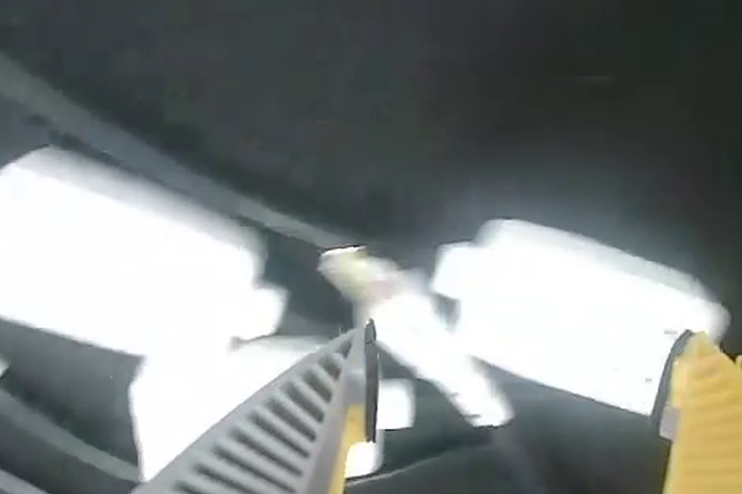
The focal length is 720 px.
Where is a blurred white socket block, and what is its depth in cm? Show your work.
Position in the image: (571, 317)
Edges: (548, 385), (599, 243)
Size in the image = √((599 - 548)² + (385 - 243)²) = 151 px
Actual size ≈ 3.4 cm
Depth = focal length × actual size / size in the image = 720 × 3.4 / 151 = 16.2 cm
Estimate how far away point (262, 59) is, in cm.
13.2
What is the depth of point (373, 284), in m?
0.150
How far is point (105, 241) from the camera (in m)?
0.141
